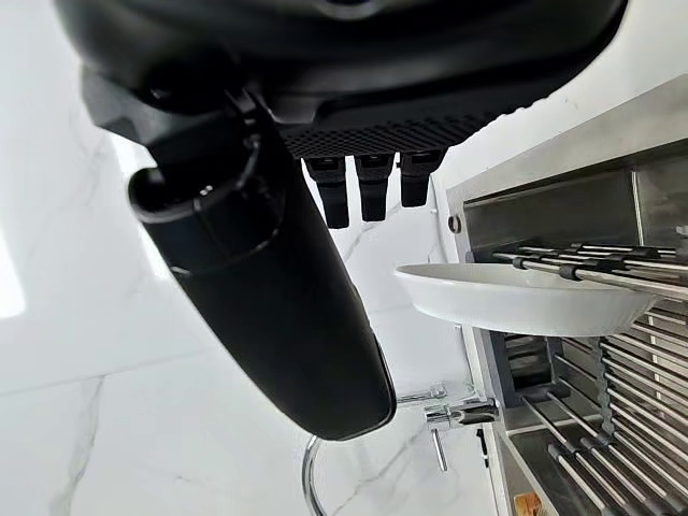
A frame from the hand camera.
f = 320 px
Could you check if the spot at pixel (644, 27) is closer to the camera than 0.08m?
no
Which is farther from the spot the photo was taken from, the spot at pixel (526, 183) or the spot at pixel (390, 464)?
the spot at pixel (390, 464)
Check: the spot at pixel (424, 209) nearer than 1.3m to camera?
yes
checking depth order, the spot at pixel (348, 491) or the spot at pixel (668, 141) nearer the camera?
the spot at pixel (668, 141)
